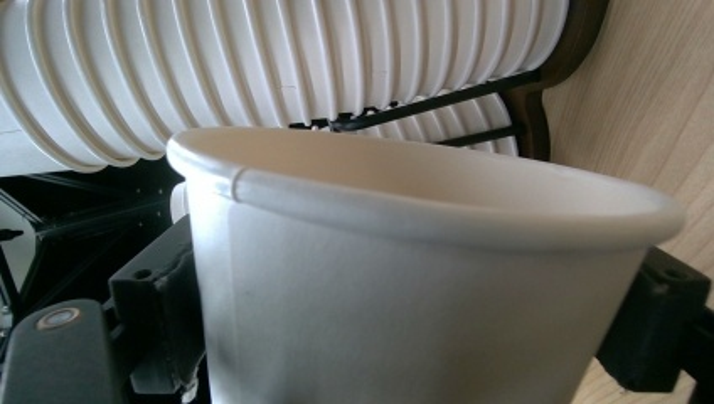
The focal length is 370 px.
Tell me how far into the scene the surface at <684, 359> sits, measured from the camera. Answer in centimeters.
6.4 centimeters
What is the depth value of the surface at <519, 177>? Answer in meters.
0.095 meters
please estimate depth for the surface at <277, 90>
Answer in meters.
0.165 meters
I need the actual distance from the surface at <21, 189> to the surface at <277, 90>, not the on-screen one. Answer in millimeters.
1751 millimeters
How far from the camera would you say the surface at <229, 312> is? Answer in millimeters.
60 millimeters
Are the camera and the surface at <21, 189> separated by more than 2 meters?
no
